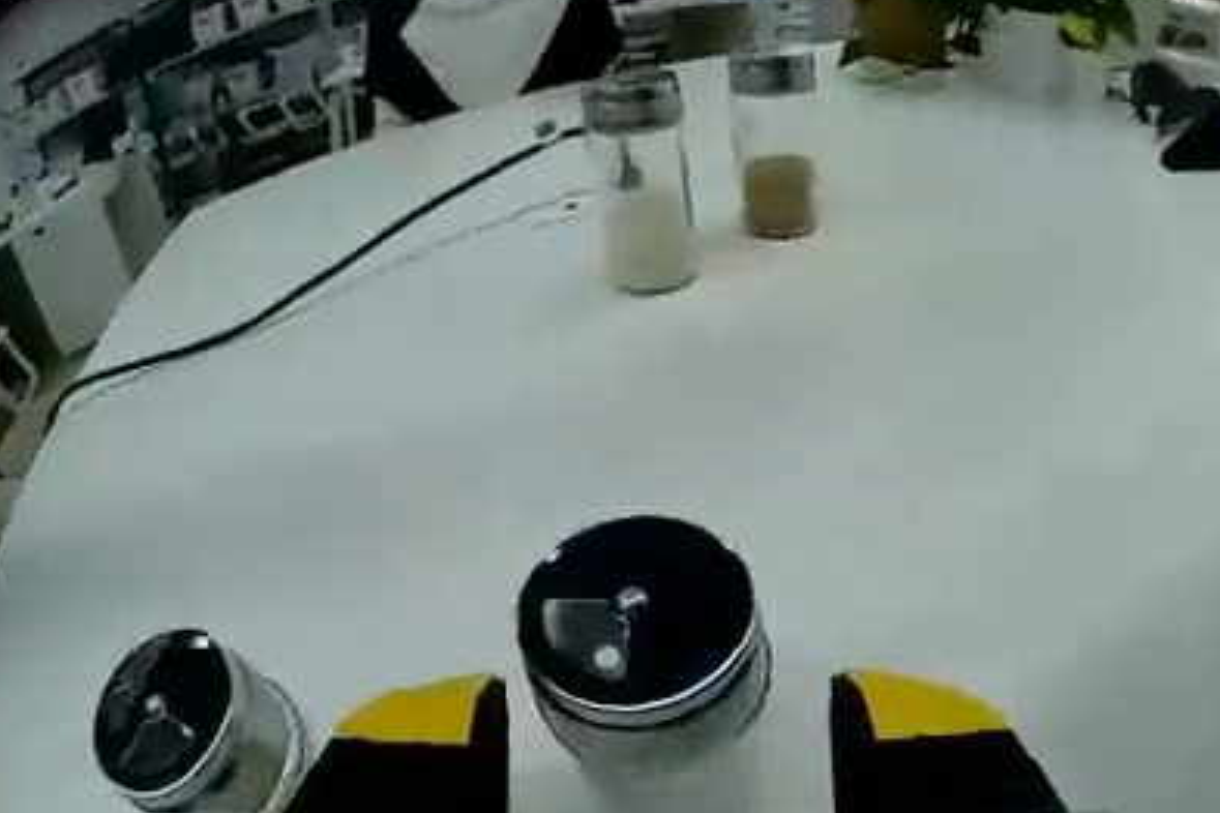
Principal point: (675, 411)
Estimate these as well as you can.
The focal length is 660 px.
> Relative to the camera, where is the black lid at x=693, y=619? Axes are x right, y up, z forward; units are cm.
(0.3, -3.8, 10.5)
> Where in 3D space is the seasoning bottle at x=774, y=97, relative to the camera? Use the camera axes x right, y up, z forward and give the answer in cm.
(5.9, 18.0, 36.4)
